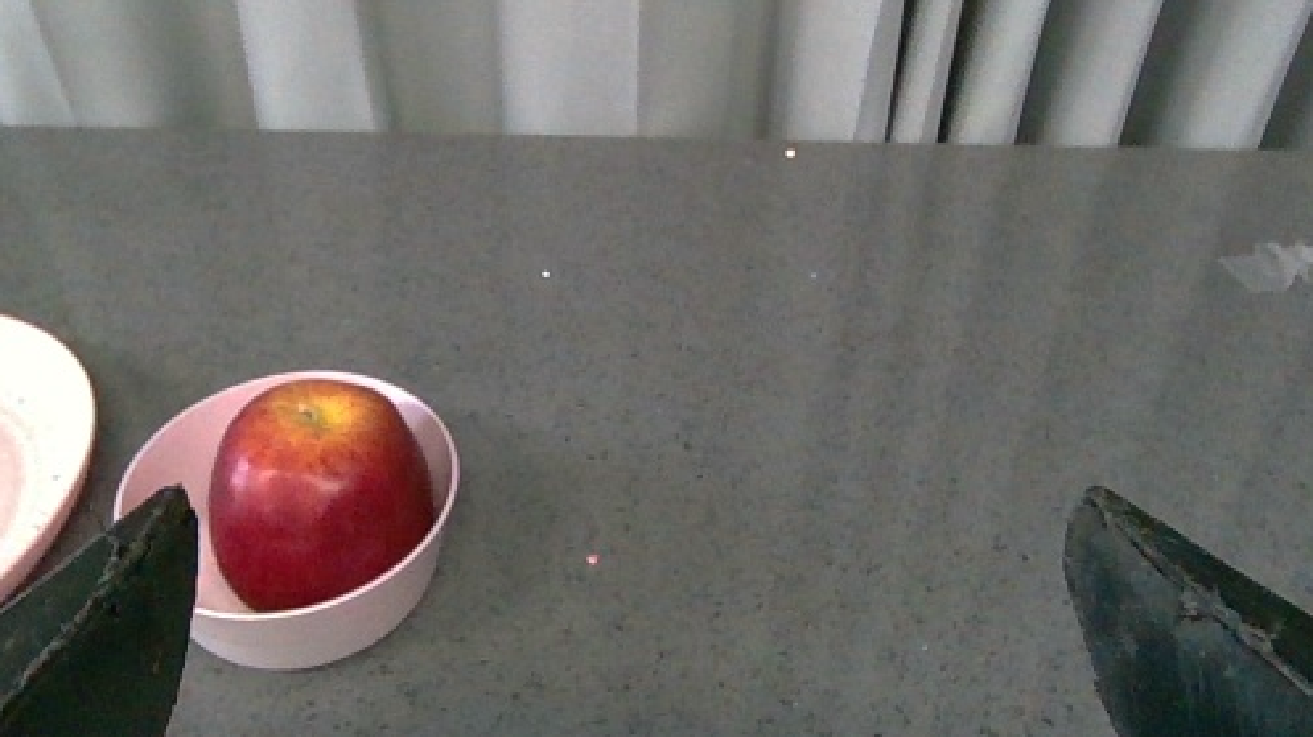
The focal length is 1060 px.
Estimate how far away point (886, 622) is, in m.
0.380
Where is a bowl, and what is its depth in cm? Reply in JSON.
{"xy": [336, 627], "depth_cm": 35.0}
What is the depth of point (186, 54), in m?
0.758
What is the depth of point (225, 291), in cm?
56.6
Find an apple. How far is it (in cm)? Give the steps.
Position in the image: (318, 479)
Opposite edges: (213, 537), (414, 437)
Size in pixels = √((414 − 213)² + (537 − 437)²) = 225 px
True size ≈ 7.6 cm
Distance = focal length × true size / size in pixels = 1060 × 7.6 / 225 = 35.8 cm
